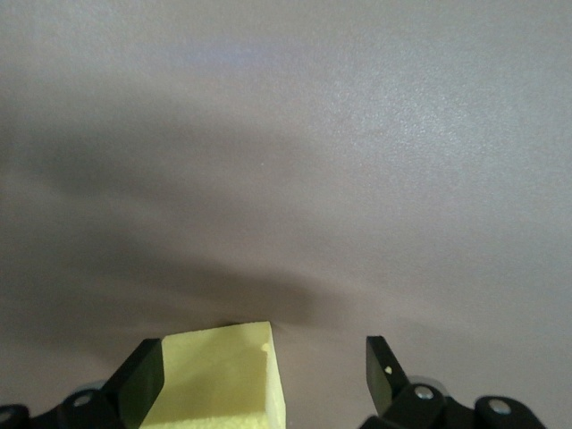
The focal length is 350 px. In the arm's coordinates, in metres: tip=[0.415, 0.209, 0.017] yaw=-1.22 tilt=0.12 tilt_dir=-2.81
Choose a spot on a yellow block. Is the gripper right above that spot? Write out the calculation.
Yellow block: at (223, 384)
Where the gripper would land: (265, 341)
Offset right in the image ≈ -0.016 m
Offset up in the image ≈ -0.002 m
Image right, in the arm's axes = (cos(yaw), sin(yaw)) = (cos(-1.22), sin(-1.22)) = (0.344, -0.939)
Image up, in the arm's axes = (-sin(yaw), cos(yaw)) = (0.939, 0.344)
Move = offset right × image right + offset up × image up = -0.016 × (0.344, -0.939) + (-0.002) × (0.939, 0.344) = (-0.007, 0.014) m
New position = tip + move = (0.415, 0.209) + (-0.007, 0.014) = (0.408, 0.223) m
Distance to move = √((-0.007)² + 0.014²) = 0.016 m
Lined up (within 0.02 m)? 0.016 < 0.02, so yes
